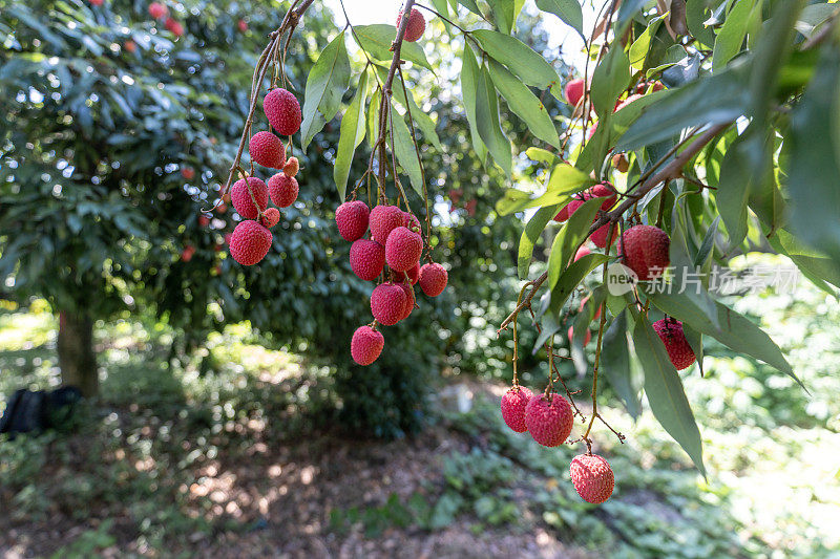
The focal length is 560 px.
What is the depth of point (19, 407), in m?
2.327
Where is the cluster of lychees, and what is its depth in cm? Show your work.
Pixel: (260, 191)
Edges: (246, 264), (288, 92)
Apparent size = √((288 - 246)² + (264 - 92)²) = 177 px
True size ≈ 13.7 cm
Depth = focal length × true size / apparent size = 560 × 13.7 / 177 = 43.3 cm
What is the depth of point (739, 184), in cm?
31.0
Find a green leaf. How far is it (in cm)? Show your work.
Pixel: (667, 392)
Edges: (637, 319), (702, 474)
Apparent size = √((702 - 637)² + (474 - 319)²) = 168 px
True size ≈ 11.1 cm
Depth = focal length × true size / apparent size = 560 × 11.1 / 168 = 37.0 cm
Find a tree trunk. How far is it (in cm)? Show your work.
Pixel: (78, 352)
Edges: (70, 312), (85, 395)
Apparent size = √((85 - 70)² + (395 - 312)²) = 84 px
True size ≈ 38.8 cm
Depth = focal length × true size / apparent size = 560 × 38.8 / 84 = 258.7 cm
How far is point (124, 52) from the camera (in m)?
1.358
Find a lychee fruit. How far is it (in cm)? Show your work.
Pixel: (646, 251)
Edges: (638, 226), (653, 277)
Apparent size = √((653 - 638)² + (277 - 226)²) = 53 px
True size ≈ 3.3 cm
Depth = focal length × true size / apparent size = 560 × 3.3 / 53 = 34.9 cm
